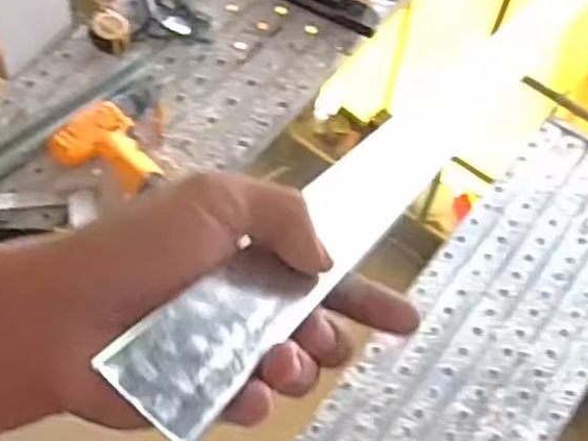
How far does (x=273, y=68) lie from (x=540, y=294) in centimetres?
76.0

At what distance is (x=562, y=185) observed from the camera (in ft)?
6.062

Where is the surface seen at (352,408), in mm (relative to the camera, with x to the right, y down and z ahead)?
(112, 358, 1528)

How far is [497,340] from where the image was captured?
1.623 metres

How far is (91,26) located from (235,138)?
32.0 centimetres

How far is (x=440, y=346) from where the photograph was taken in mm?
1608

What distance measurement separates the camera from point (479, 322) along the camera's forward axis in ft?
5.370

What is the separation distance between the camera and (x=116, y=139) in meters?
1.238

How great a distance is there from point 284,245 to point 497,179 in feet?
5.420

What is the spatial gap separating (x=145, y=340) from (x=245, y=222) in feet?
0.208

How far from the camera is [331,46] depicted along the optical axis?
1.401m

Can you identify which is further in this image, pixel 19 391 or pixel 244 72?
pixel 244 72

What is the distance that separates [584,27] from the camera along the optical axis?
204.1 cm

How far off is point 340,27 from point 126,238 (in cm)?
120.5

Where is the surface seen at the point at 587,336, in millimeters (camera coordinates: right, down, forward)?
(597, 236, 1636)

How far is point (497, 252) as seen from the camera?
1713 millimetres

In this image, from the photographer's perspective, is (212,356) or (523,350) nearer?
(212,356)

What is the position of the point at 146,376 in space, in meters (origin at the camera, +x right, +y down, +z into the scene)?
(-0.044, 0.047, 0.240)

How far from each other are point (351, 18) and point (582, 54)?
94.0 cm

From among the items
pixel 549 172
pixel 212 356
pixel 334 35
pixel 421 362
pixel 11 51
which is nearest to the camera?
pixel 212 356

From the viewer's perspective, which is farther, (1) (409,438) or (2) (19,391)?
(1) (409,438)

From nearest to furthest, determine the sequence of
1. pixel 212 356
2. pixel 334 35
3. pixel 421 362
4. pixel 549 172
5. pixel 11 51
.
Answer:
pixel 212 356 < pixel 11 51 < pixel 334 35 < pixel 421 362 < pixel 549 172

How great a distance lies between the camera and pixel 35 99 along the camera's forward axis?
1.289 m
